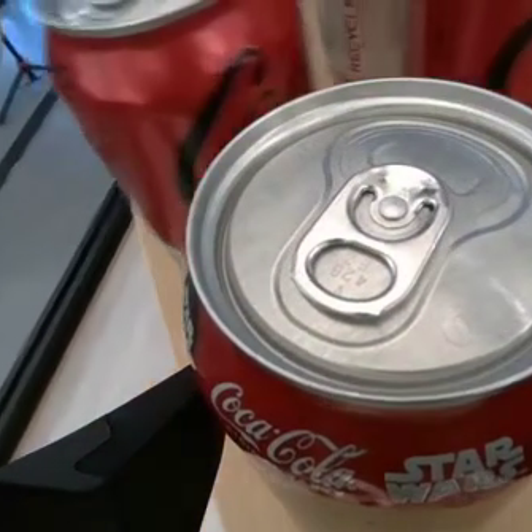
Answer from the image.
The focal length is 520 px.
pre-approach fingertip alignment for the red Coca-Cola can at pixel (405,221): right by 0.2cm, up by 4.2cm
